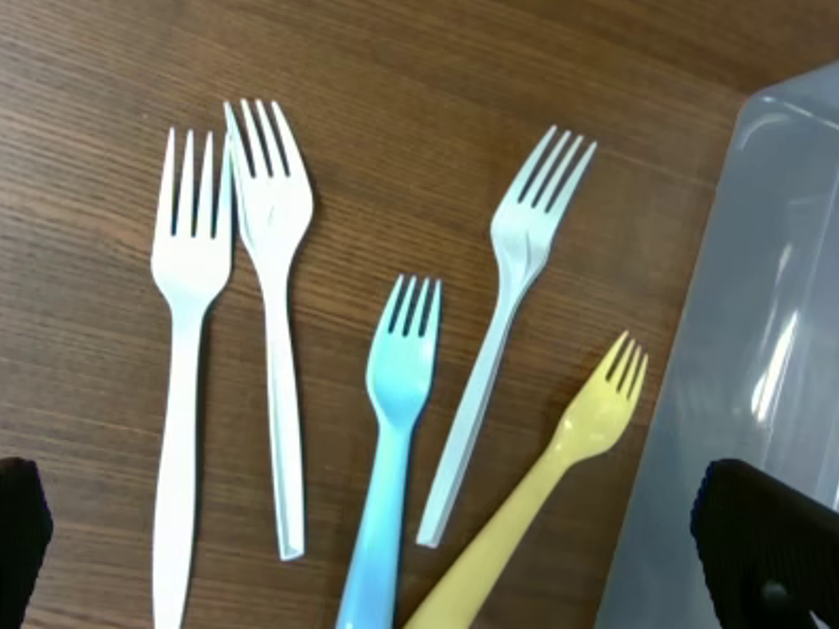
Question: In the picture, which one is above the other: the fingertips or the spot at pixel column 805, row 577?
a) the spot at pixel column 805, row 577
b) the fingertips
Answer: b)

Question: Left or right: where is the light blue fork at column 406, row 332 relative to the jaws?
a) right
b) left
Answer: a)

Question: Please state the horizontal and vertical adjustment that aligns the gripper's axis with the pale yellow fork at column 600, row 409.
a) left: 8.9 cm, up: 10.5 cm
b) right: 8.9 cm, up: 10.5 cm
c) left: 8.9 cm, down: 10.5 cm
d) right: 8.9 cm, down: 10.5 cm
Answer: d)

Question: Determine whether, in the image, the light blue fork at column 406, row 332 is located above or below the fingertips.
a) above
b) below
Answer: a)

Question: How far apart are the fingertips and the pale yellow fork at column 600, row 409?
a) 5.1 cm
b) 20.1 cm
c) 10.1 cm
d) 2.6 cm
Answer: b)

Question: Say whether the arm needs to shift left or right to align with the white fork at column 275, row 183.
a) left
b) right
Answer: a)

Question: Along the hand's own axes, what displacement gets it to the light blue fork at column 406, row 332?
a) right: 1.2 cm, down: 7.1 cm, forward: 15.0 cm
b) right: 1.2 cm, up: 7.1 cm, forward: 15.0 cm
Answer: a)

